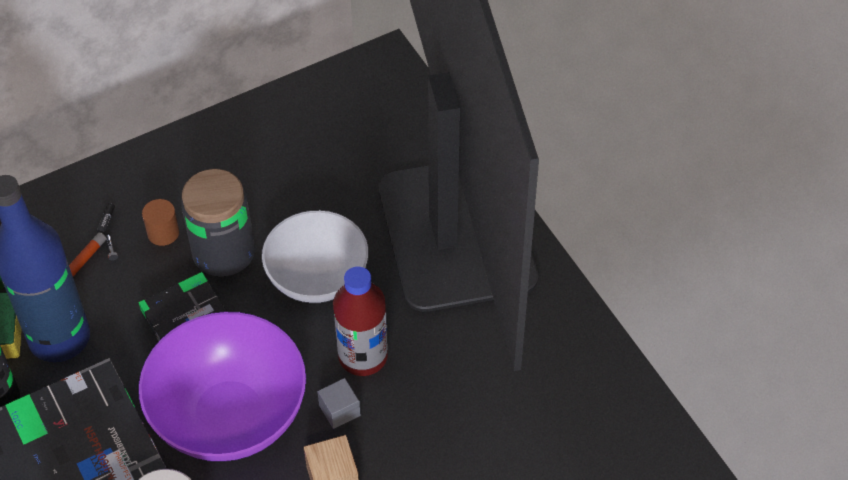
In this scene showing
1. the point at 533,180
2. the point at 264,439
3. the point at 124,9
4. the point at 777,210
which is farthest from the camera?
the point at 777,210

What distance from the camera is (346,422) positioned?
6.041ft

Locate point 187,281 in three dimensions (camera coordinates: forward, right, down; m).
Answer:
(1.927, -0.291, 0.051)

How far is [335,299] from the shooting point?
1.798 m

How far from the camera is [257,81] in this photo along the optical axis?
2.421 metres

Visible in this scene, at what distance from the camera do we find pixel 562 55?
3.246 metres

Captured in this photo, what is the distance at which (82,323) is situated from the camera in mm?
1878

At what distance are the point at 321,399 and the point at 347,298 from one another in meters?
0.134

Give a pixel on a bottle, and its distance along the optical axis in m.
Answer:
(360,324), 1.786 m

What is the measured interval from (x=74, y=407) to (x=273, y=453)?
23.4cm

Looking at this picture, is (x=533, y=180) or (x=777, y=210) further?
(x=777, y=210)

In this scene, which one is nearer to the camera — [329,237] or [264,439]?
[264,439]

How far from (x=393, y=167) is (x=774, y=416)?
3.384 feet

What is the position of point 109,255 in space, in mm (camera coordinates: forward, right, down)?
(1972, -396, 20)

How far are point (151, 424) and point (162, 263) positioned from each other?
0.278m

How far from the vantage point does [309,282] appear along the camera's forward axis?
76.91 inches

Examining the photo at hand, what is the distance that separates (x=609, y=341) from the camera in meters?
1.905

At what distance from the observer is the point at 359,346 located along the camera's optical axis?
1824mm
